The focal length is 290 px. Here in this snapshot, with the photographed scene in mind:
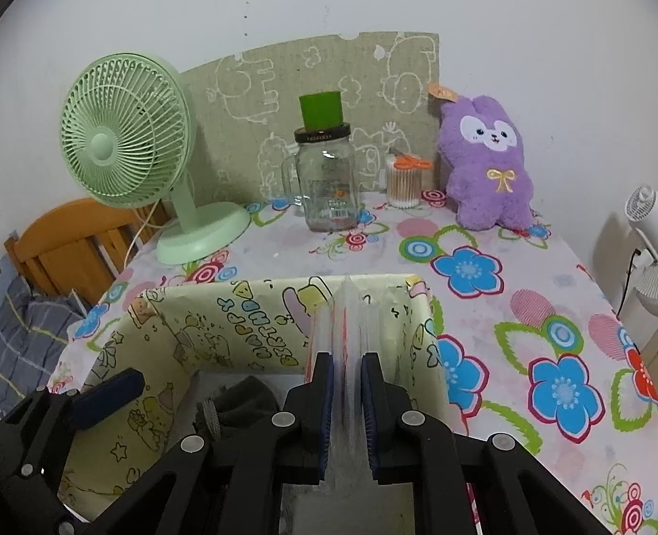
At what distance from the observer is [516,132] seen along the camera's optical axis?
0.337 metres

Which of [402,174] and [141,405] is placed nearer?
[141,405]

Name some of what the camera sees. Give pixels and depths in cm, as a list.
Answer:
- tabletop (513, 305): 24.4 cm
- plastic bag (345, 324): 14.0 cm

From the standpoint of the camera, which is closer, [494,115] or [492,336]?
[492,336]

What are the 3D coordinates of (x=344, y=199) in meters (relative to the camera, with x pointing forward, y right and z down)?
(0.374, 0.020, -0.088)

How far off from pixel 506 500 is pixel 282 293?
5.75 inches

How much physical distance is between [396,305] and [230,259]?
285mm

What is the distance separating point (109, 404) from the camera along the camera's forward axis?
0.378ft

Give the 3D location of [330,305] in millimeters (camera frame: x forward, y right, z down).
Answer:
(164, 1, 21)

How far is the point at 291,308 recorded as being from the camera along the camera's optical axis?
0.557 feet

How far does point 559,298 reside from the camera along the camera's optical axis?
0.239 meters

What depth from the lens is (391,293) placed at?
158 mm

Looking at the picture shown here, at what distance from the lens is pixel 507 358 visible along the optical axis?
20.1cm

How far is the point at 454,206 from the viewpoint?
0.418 meters

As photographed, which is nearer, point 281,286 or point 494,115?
point 281,286

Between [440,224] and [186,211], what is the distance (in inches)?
15.00

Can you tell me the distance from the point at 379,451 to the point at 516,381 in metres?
0.181

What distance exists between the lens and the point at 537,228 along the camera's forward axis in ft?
1.139
